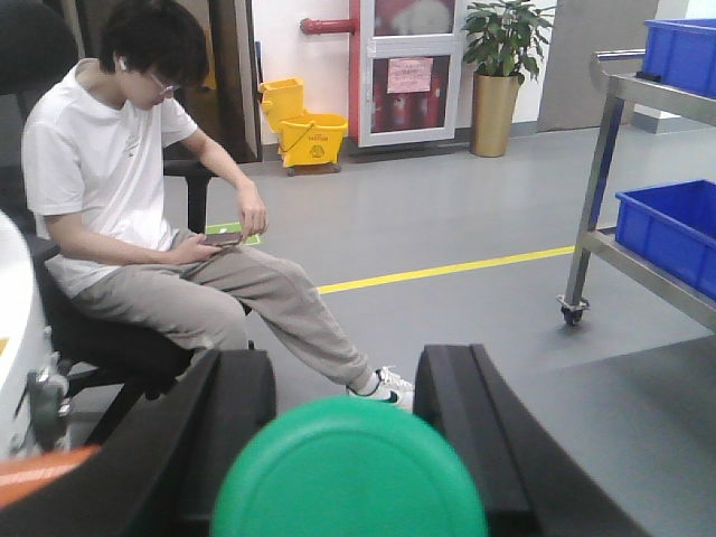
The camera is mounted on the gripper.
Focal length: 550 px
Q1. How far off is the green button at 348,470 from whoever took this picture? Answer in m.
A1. 0.08 m

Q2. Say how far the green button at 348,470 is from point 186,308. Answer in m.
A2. 1.19 m

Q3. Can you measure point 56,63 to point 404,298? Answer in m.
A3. 1.41 m

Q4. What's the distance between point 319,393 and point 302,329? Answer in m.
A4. 0.32 m

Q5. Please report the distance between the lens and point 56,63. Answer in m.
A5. 1.44 m

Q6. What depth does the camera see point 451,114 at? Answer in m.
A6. 3.77 m

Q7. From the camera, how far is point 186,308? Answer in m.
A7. 1.21 m

